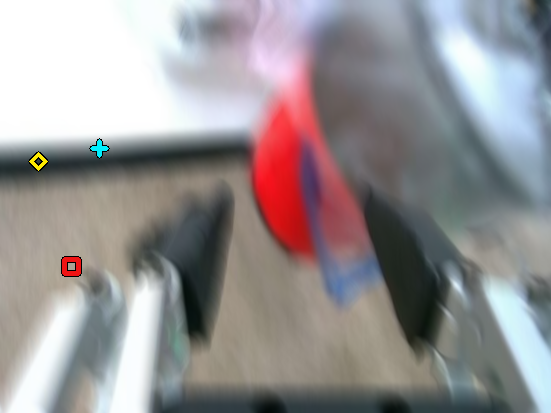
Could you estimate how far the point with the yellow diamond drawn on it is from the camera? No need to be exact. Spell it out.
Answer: Forty-four centimetres
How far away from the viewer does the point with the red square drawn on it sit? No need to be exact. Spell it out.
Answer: Forty-two centimetres
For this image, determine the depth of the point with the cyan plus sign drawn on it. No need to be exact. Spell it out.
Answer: Forty-seven centimetres
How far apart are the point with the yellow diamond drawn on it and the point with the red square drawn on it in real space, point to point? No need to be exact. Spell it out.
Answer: Fourteen centimetres
